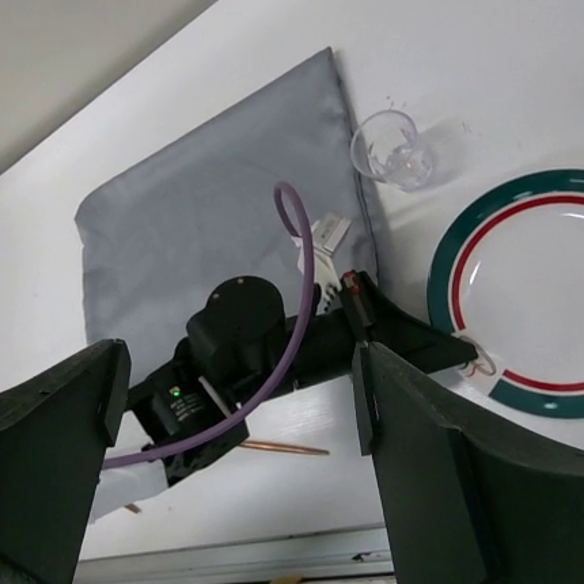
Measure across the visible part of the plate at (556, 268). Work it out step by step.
Physical span ~ 21.0 cm
Opposite edges: (554, 170), (554, 417)
Apparent span = 417 - 170 = 247 px
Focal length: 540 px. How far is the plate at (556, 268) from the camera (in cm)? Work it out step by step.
Depth = focal length * physical span / apparent span = 540 * 21.0 / 247 = 45.9 cm
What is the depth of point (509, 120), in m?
0.489
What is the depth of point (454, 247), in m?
0.496
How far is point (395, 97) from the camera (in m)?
0.561
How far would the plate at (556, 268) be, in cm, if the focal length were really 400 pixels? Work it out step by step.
Depth = focal length * physical span / apparent span = 400 * 21.0 / 247 = 34.0 cm
